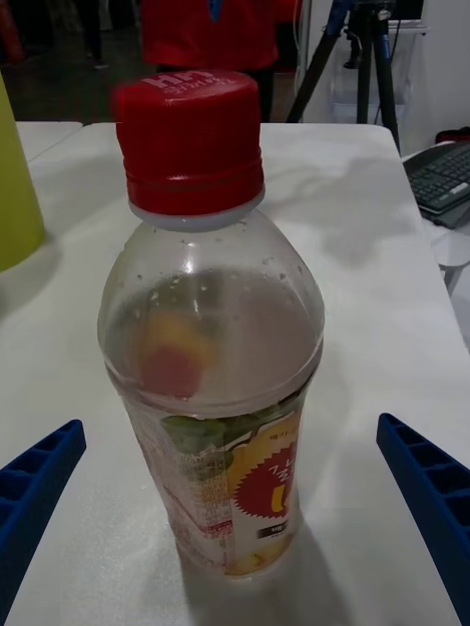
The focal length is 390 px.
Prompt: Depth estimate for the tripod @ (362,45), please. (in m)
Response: 1.108 m

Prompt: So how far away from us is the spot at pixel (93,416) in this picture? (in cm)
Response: 27.0 cm

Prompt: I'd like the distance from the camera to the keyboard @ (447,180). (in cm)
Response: 85.2 cm

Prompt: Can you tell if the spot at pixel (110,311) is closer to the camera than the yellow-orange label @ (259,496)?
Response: yes

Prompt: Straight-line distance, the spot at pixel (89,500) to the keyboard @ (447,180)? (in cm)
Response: 92.0 cm

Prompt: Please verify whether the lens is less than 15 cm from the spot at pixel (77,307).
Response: no

